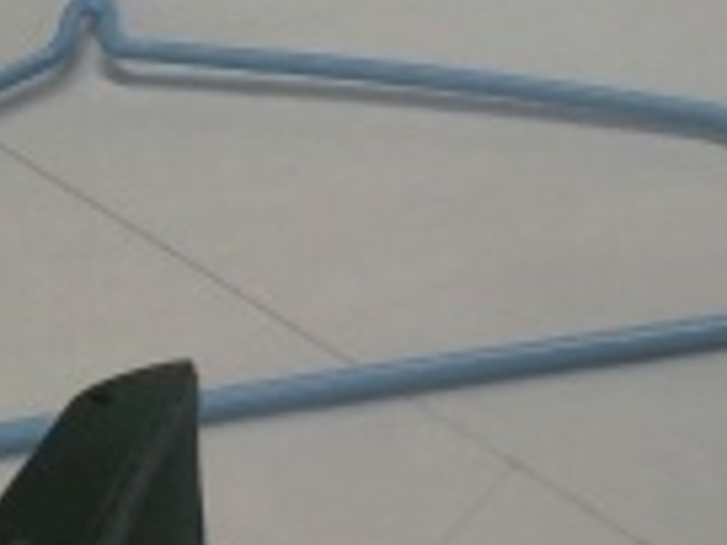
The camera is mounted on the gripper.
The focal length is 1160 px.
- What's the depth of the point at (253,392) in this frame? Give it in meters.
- 0.189 m
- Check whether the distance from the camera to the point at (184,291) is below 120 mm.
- no
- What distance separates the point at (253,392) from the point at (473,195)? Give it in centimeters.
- 5.8 cm
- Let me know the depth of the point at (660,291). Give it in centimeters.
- 19.6 cm
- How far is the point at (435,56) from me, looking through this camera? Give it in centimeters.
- 24.6 cm
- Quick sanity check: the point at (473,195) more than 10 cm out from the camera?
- yes
